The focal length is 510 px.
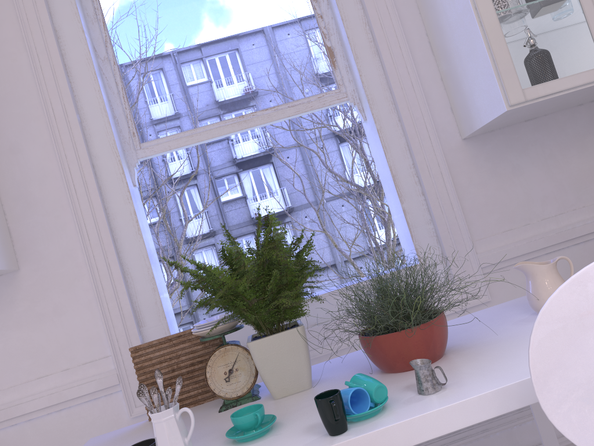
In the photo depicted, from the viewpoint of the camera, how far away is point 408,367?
1.29 m

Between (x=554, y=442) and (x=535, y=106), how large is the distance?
1135 mm

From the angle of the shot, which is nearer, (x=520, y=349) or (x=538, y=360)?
(x=538, y=360)

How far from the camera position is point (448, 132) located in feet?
6.87

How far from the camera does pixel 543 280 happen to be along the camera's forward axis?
1417 mm

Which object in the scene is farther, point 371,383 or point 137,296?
point 137,296

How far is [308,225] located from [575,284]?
180 inches

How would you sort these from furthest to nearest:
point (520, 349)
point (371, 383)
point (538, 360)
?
point (520, 349), point (371, 383), point (538, 360)

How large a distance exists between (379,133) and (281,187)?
3331 millimetres

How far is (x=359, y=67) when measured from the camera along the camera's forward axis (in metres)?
2.13

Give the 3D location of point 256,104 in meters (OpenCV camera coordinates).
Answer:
(-0.17, -0.50, 2.20)

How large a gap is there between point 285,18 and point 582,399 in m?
1.91

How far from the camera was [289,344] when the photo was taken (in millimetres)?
1395

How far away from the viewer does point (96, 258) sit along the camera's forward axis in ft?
6.39

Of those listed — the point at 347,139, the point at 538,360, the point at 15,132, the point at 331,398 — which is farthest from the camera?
the point at 347,139

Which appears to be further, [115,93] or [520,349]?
[115,93]

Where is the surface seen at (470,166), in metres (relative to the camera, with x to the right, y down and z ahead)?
(0.70, -0.23, 2.09)

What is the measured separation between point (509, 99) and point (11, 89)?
1.83 metres

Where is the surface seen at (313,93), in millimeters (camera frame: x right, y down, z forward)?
(71, -558, 2223)

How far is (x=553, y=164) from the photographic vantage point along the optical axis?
2.11 metres

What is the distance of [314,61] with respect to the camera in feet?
7.33

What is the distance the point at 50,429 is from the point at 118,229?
770 mm

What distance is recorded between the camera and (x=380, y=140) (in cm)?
211
